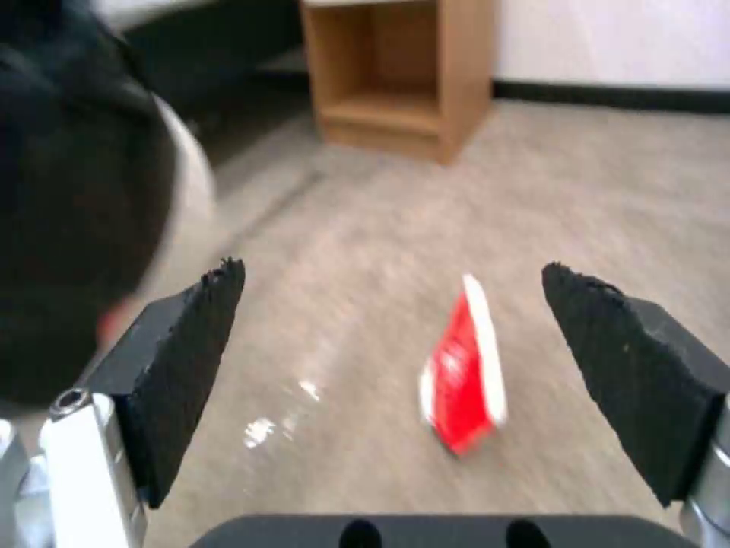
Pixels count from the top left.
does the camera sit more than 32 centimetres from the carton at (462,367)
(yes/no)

Yes

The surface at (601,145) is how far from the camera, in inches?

About 33.8 inches.

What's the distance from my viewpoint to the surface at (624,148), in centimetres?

Roughly 83.7 centimetres from the viewpoint.

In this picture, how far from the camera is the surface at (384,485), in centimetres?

Around 40.2 centimetres.

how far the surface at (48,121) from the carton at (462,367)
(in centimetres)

My estimate is 38.3 centimetres.

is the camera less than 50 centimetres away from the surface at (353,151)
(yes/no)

No

